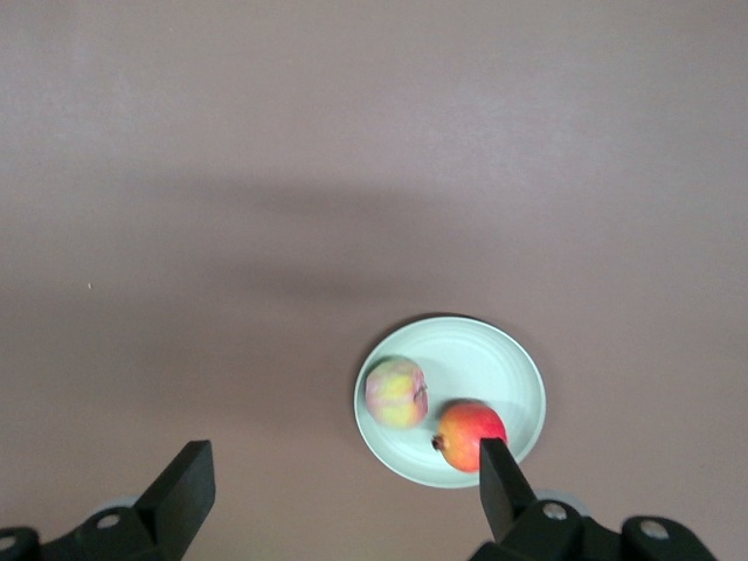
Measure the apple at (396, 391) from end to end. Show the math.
Physical size ≈ 7.6 cm
Edges: (396, 359), (396, 428)
Size in pixels = 428 - 359 = 69 px
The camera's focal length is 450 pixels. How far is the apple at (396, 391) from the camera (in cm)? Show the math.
Distance = focal length * physical size / size in pixels = 450 * 7.6 / 69 = 49.6 cm
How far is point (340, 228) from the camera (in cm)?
52.2
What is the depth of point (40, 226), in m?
0.552
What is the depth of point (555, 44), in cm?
45.8
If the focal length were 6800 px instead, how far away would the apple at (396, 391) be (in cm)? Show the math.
Distance = focal length * physical size / size in pixels = 6800 * 7.6 / 69 = 749.0 cm
